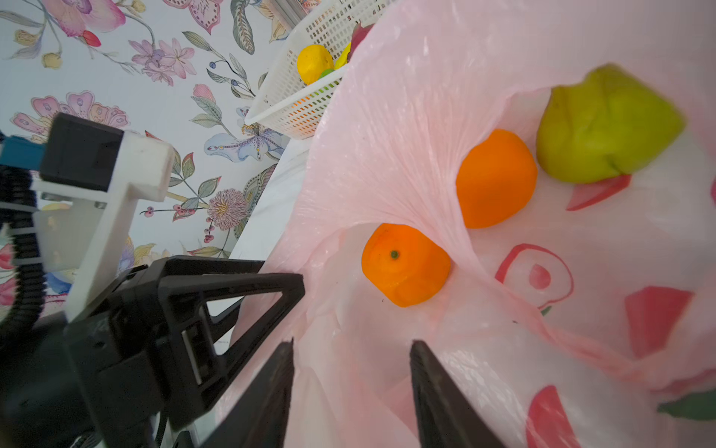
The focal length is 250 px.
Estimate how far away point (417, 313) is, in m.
0.22
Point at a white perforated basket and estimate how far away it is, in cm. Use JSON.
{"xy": [289, 105], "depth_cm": 38.7}
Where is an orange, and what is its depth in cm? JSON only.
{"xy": [404, 262], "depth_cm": 20.9}
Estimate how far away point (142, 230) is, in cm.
48.2
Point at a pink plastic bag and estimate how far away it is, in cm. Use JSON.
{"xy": [570, 377], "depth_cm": 14.7}
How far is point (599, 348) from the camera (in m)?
0.14
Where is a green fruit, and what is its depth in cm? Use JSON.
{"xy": [610, 125], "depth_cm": 15.2}
